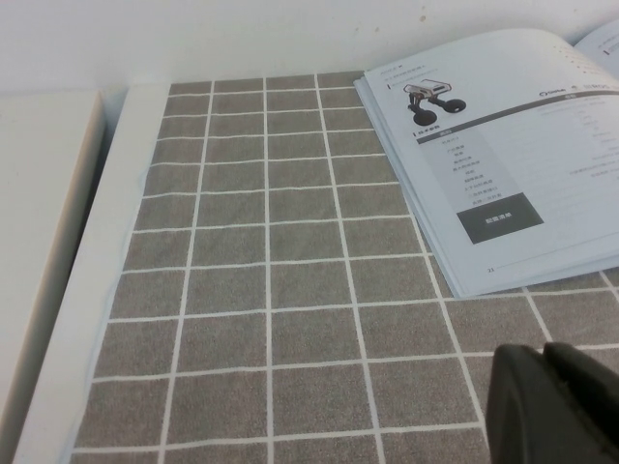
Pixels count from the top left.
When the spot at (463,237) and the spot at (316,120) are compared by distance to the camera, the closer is the spot at (463,237).
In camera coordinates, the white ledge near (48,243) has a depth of thirty-nine centimetres.
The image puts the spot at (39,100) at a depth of fifty-five centimetres.
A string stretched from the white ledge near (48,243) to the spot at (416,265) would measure twenty-four centimetres.
